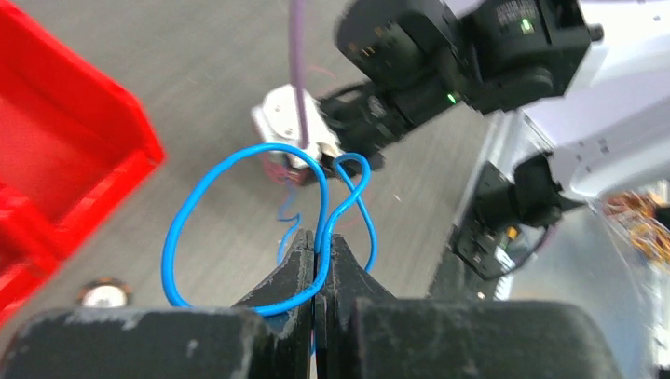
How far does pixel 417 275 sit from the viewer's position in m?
0.52

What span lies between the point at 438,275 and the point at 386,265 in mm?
87

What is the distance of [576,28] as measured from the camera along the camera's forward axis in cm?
26.7

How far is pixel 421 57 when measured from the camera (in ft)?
0.94

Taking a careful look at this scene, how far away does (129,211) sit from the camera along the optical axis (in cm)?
36.1

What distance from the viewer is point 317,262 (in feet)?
0.37

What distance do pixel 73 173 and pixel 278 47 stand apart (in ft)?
0.97

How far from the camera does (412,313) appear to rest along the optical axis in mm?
34

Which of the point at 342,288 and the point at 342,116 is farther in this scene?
the point at 342,116

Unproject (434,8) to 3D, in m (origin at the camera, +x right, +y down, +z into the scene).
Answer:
(0.067, -0.122, 0.271)

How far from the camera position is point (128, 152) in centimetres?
36.4

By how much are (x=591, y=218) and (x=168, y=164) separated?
799 millimetres

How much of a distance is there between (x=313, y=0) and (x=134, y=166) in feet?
1.32

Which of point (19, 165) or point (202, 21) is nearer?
point (19, 165)

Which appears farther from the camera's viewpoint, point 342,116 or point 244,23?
point 244,23

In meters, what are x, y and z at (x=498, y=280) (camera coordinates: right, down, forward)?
(0.238, 0.134, 0.591)

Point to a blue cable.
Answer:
(263, 148)

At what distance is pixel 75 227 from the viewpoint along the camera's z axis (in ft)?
0.97
